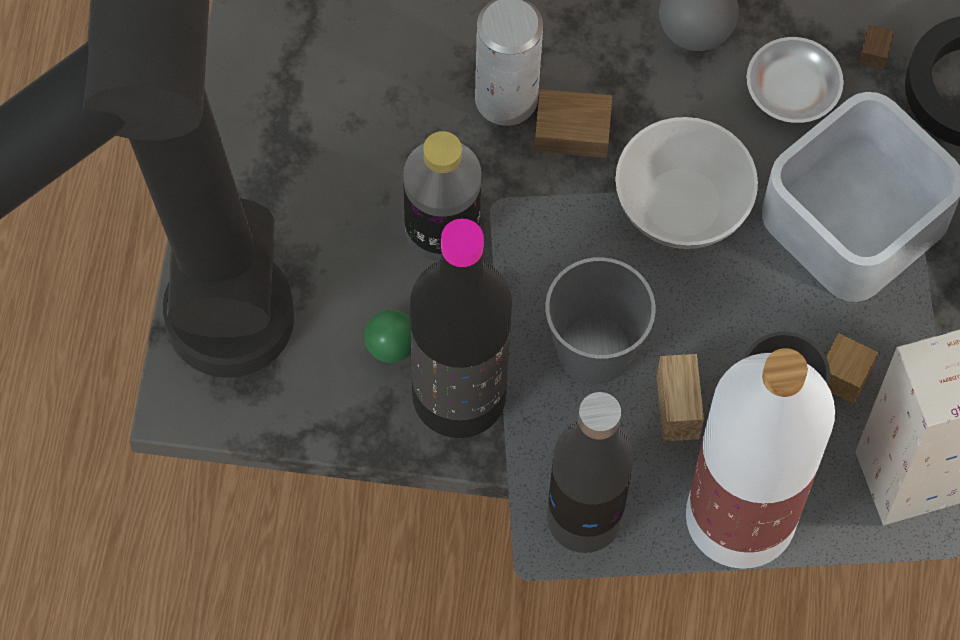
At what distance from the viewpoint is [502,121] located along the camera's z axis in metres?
2.342

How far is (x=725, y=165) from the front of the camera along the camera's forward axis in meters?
2.321

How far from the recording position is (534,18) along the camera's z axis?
7.355 feet

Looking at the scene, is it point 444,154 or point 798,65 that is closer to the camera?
point 444,154

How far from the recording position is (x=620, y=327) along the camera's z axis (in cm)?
227.7

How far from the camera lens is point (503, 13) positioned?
2.243m

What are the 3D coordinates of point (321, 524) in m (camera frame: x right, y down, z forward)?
(-0.179, 0.231, 3.166)

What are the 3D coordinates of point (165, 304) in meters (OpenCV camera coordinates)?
(-0.253, -0.012, 2.249)

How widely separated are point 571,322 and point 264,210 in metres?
0.274

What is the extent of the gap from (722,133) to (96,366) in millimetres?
1152

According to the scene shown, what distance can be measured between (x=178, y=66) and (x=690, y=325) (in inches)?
23.99

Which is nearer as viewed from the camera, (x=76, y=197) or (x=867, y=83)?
(x=867, y=83)

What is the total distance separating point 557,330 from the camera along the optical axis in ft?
7.368

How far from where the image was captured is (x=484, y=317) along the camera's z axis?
205.7 cm

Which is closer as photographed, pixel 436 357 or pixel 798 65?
pixel 436 357

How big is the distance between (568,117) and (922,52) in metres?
0.306

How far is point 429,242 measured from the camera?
227.3cm
